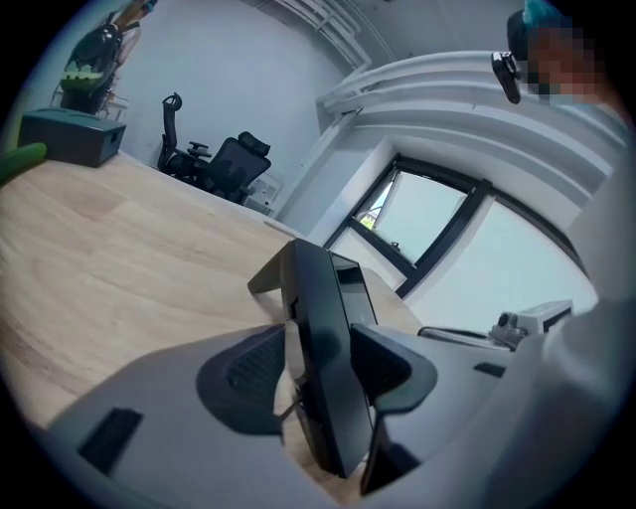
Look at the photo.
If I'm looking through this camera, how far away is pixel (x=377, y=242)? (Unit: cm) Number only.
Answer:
121.9
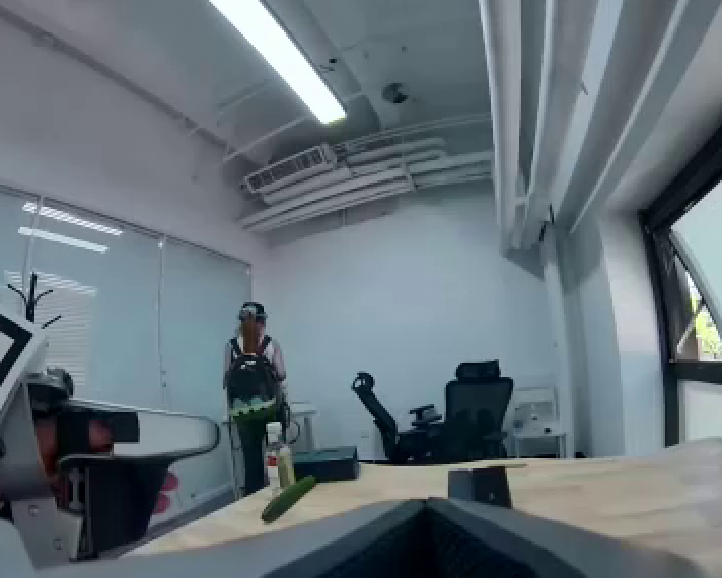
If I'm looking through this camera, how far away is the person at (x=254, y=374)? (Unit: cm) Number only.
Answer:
187.2
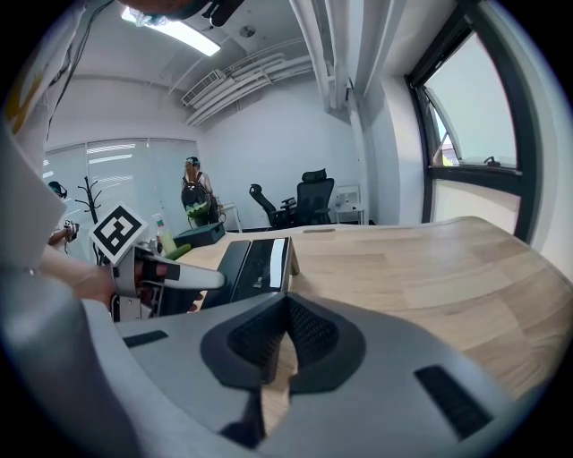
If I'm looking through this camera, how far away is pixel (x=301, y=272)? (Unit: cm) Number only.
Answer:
27.9
